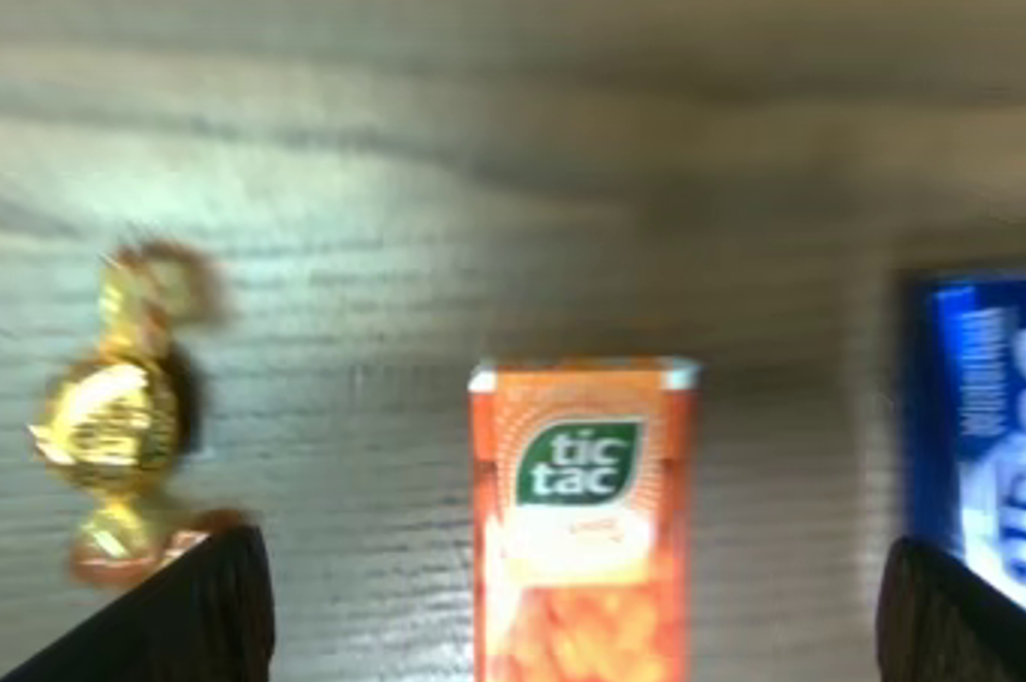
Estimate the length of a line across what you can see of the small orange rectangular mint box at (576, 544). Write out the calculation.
Real size ≈ 3.6 cm
Edges: (478, 544), (686, 544)
Apparent size = 686 - 478 = 208 px
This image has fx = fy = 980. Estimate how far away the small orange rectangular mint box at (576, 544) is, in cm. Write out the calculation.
Depth = focal length * real size / apparent size = 980 * 3.6 / 208 = 17.0 cm
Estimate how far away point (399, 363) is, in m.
0.18
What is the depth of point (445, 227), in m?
0.18
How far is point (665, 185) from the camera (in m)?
0.19
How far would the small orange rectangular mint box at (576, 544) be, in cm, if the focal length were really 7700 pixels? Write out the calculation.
Depth = focal length * real size / apparent size = 7700 * 3.6 / 208 = 133.3 cm
